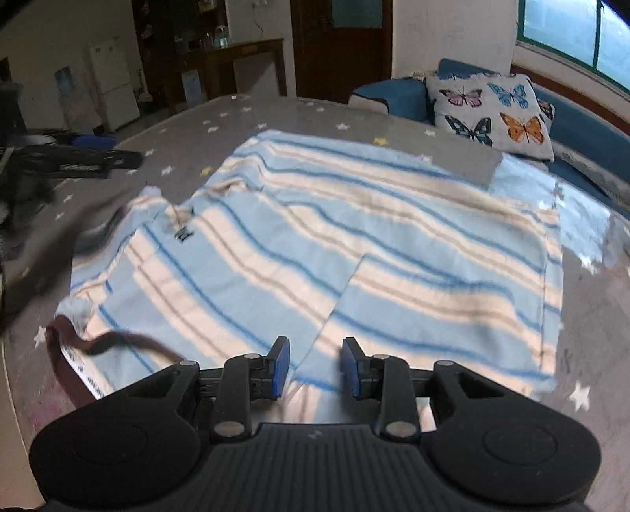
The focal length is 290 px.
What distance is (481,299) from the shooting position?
196mm

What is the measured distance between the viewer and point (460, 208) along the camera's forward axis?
275mm

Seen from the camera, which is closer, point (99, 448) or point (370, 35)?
point (99, 448)

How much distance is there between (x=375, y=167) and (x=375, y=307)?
0.664 feet

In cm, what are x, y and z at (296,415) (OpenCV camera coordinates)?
(-1.1, 8.1, 15.3)

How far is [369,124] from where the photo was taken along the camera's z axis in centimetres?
44.7

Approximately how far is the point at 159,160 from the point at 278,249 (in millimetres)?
329

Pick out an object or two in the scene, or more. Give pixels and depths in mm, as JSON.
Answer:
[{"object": "brown strap", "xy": [102, 343], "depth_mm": 174}, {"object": "grey star-patterned table", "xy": [252, 114], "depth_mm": 521}]

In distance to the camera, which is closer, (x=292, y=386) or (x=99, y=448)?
(x=99, y=448)

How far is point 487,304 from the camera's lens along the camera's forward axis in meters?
0.193

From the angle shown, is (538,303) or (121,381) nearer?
(121,381)

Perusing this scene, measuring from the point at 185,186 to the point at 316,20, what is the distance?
2.421m

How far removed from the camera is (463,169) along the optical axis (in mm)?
339

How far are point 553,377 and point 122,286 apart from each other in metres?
0.352

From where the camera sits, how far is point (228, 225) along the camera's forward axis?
26.8cm

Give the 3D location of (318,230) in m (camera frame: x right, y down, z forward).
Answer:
(0.003, -0.037, 0.259)

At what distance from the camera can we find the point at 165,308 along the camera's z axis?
20.5 cm

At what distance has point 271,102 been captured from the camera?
0.580m
